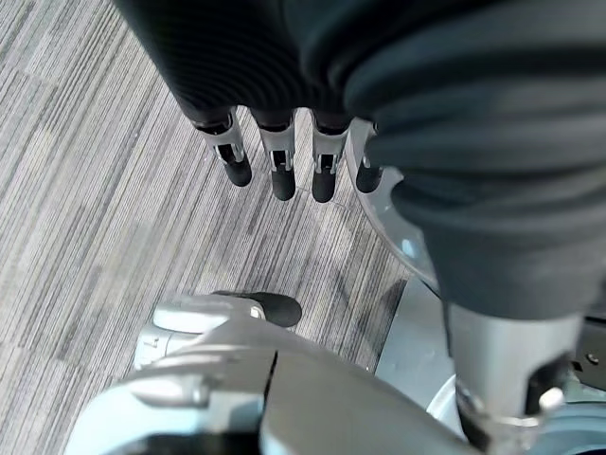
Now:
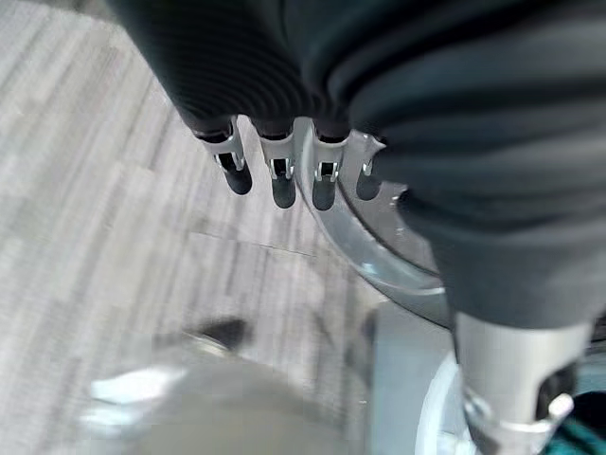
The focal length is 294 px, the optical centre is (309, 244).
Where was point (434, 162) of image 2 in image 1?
on the gripper
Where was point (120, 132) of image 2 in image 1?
hidden
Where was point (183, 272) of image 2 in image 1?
[205, 202]
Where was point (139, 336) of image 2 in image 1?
[156, 259]
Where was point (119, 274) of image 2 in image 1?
[143, 193]
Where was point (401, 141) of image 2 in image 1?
on the gripper
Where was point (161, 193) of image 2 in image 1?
hidden
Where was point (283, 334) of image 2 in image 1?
[298, 285]
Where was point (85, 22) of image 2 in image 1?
out of view
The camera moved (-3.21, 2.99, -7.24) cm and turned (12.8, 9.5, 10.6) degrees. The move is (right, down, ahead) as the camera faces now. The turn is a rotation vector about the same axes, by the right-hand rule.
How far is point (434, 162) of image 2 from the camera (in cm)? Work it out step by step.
Same point in image 1: it moves with the camera, so can't triangulate
Estimated depth ~ 5.6 cm
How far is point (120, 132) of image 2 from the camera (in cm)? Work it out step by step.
Same point in image 1: hidden, so can't triangulate
Estimated depth ~ 64.4 cm
